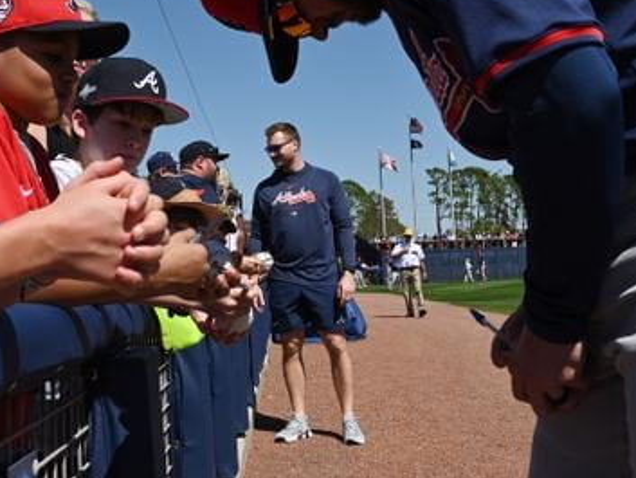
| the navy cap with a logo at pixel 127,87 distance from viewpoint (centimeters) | 225.5 |
